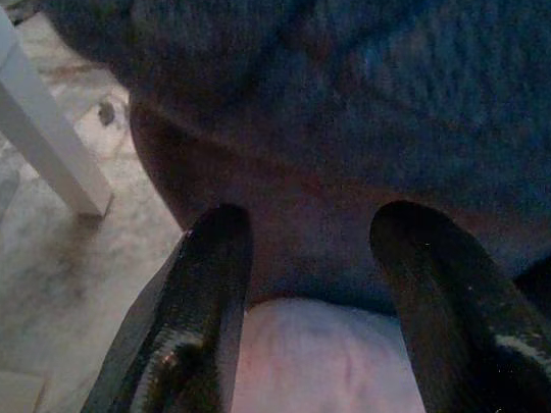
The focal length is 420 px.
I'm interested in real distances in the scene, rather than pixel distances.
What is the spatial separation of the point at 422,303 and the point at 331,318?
0.182 m

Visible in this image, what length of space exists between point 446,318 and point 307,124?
1.67 inches

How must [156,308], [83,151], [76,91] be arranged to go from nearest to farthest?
[156,308]
[83,151]
[76,91]

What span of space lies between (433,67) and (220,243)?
0.159 feet

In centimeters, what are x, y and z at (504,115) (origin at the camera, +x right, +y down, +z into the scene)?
(4.0, -1.6, 7.0)

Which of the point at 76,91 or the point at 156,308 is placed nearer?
the point at 156,308

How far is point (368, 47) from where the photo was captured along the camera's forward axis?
6.5cm

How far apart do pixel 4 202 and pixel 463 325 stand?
2.578 ft

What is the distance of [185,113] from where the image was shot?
8.7 cm

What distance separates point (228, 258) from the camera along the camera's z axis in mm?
75

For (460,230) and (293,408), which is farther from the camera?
(293,408)

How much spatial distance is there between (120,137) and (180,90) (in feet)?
2.363

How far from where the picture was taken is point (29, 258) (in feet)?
2.093

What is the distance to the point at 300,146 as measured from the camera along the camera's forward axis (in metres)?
0.086

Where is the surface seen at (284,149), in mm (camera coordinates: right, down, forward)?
(2, -12, 88)

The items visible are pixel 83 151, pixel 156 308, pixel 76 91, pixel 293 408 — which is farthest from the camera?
pixel 76 91

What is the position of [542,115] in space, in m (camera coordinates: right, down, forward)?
(0.047, -0.016, 0.070)

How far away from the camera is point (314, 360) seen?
0.237m

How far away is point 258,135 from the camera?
0.086 metres

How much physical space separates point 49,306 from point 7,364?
8.3 cm

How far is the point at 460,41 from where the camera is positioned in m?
0.063

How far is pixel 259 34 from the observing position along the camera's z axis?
6.5 cm

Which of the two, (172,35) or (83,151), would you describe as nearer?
(172,35)
